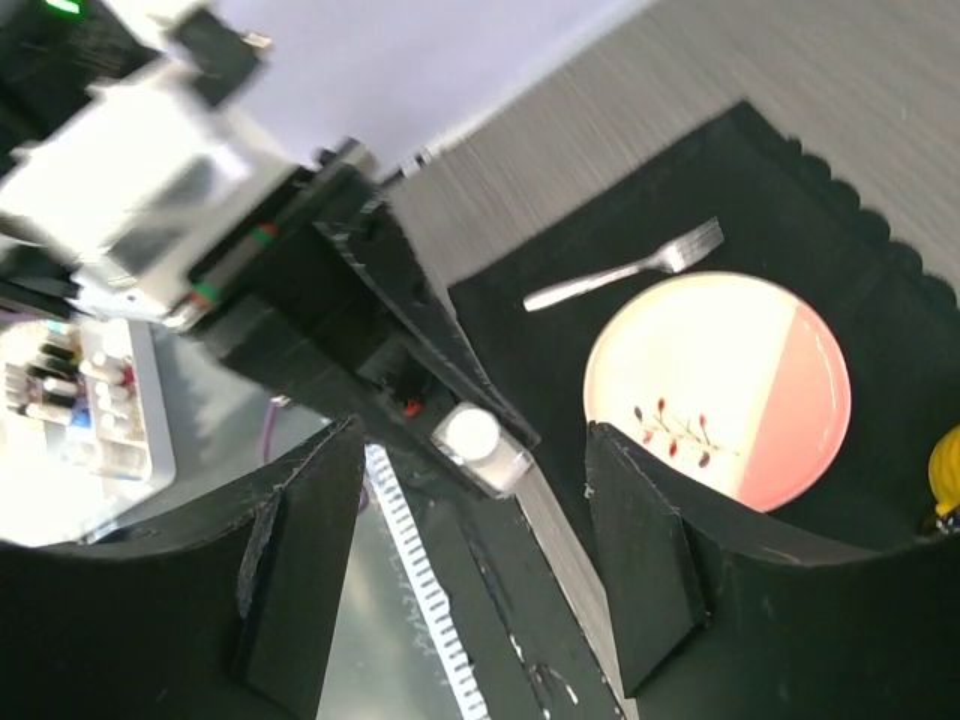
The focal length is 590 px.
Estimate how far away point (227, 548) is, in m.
0.068
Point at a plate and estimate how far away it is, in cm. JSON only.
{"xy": [714, 368], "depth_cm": 49.6}
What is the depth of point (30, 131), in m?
0.167
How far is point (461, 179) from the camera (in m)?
0.667
